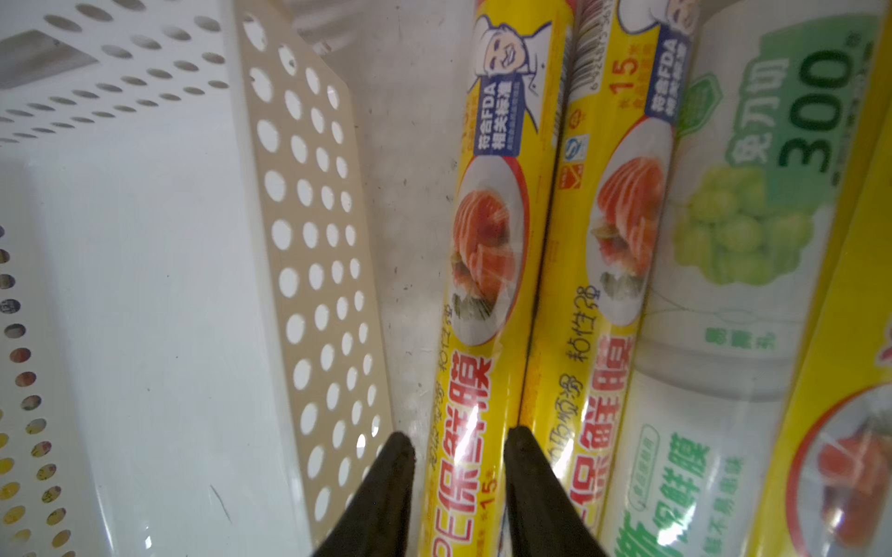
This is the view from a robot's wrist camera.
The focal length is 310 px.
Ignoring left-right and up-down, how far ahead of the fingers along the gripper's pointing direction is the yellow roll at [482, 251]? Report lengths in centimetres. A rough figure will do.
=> 5
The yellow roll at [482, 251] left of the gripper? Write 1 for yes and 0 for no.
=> 0
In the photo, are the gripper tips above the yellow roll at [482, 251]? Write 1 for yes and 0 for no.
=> 0
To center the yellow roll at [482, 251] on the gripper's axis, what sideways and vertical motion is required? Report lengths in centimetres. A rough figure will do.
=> 1 to the right; 4 up
